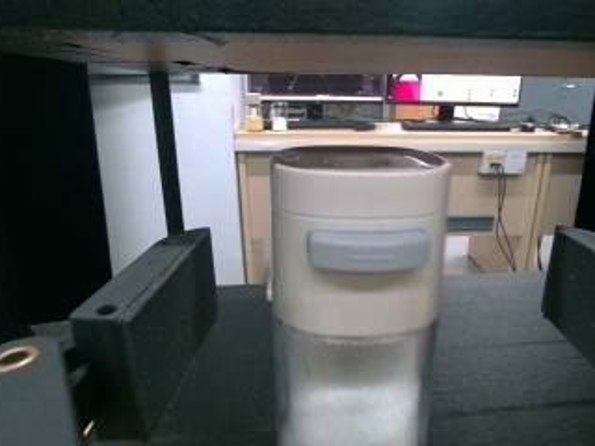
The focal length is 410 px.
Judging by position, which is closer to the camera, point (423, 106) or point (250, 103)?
point (250, 103)

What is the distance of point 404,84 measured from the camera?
5.970 ft

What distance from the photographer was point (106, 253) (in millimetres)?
1444

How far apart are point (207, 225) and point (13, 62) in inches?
29.81

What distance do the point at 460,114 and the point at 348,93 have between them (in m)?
0.56

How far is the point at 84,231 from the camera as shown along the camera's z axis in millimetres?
1401

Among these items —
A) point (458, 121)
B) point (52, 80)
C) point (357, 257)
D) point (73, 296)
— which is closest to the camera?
point (357, 257)

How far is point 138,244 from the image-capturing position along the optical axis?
1.62 meters

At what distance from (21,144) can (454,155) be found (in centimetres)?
146.9

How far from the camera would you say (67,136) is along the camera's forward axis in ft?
4.28

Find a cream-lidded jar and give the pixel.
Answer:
[357,296]

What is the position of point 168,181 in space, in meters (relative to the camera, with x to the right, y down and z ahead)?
(-0.098, -0.032, 0.322)

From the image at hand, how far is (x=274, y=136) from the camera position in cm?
155.7

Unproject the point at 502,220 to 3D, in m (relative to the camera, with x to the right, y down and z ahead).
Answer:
(0.868, -0.012, 1.627)

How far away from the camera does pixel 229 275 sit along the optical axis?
1.68 meters

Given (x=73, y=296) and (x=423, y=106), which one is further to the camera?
(x=423, y=106)

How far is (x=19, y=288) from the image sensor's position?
1360 mm

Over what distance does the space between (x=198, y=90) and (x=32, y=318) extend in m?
0.97
